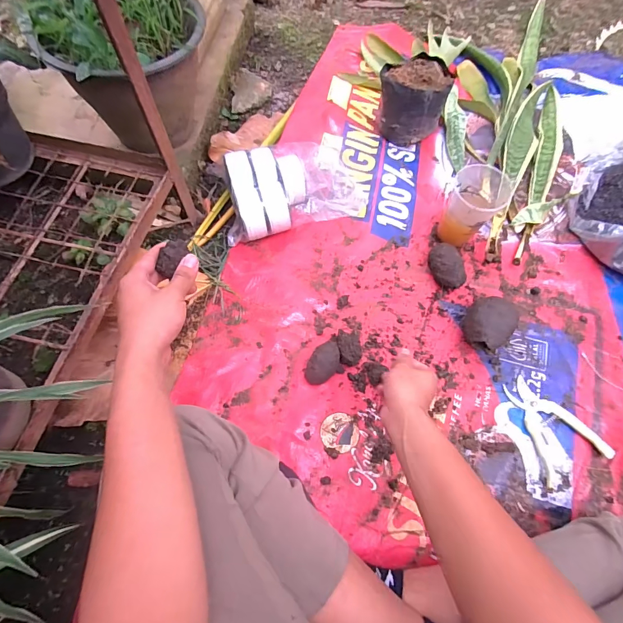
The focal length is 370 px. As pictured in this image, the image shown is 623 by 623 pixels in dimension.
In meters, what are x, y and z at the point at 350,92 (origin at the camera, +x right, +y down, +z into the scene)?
(0.096, -0.536, 0.925)

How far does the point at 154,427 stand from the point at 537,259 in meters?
0.687

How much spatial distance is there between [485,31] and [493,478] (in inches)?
47.56

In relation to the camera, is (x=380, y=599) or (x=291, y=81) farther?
(x=291, y=81)

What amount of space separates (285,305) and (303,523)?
351mm

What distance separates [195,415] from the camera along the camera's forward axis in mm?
415

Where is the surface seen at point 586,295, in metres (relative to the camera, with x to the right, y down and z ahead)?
(0.483, -0.027, 0.659)

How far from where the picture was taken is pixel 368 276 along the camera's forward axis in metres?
0.681

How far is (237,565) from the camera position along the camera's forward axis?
1.063 ft

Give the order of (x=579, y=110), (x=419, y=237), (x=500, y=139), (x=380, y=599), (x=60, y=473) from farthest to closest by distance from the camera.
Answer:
(x=579, y=110)
(x=500, y=139)
(x=419, y=237)
(x=60, y=473)
(x=380, y=599)

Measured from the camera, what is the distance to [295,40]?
1.047 metres

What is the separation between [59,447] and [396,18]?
4.503 feet

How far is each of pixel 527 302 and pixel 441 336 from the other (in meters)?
0.170

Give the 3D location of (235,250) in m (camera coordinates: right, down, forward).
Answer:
(-0.143, -0.112, 0.690)

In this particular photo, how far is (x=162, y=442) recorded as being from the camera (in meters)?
0.313

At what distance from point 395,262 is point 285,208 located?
0.224 m

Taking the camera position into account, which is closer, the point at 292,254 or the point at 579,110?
the point at 292,254

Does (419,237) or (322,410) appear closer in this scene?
(322,410)

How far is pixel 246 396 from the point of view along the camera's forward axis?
0.593 m

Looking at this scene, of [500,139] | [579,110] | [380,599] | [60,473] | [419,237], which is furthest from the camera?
[579,110]

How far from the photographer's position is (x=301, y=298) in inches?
25.76

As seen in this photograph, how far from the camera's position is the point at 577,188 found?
73.9 centimetres

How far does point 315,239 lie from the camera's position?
70.7 cm
